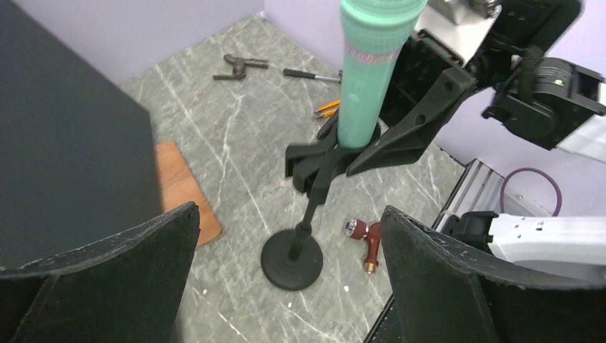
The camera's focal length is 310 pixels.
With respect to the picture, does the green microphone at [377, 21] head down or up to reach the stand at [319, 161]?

down

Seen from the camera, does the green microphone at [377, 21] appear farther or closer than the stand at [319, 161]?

closer

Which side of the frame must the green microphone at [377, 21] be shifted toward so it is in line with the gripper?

left

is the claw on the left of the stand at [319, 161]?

yes

